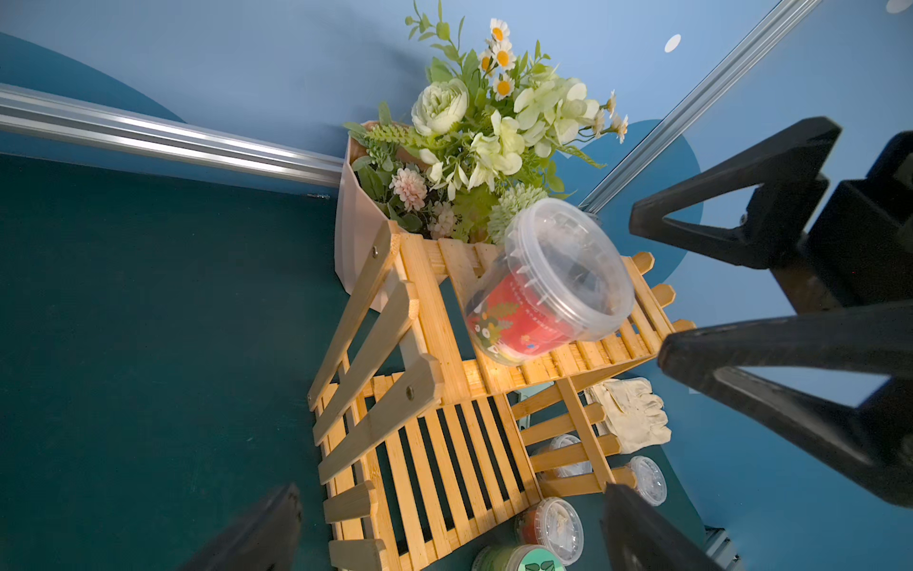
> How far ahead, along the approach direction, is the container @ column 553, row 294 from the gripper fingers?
0.053 meters
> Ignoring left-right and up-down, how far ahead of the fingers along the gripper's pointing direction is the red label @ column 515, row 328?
0.069 meters
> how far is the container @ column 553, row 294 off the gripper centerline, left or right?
0.041 meters right
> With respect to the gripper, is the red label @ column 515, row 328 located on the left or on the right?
right
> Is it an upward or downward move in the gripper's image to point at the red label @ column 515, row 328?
up
